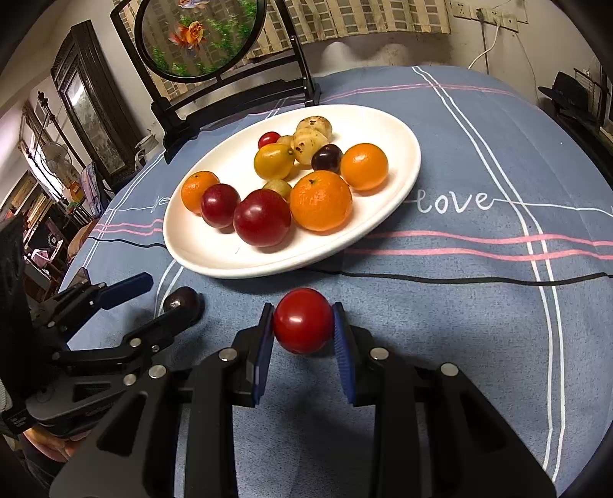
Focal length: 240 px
I need the width of the red cherry tomato.
Answer:
28 millimeters
Give the 3D distance separating the white plate at (399, 161) and the red cherry tomato at (302, 320).
Answer:
154 millimeters
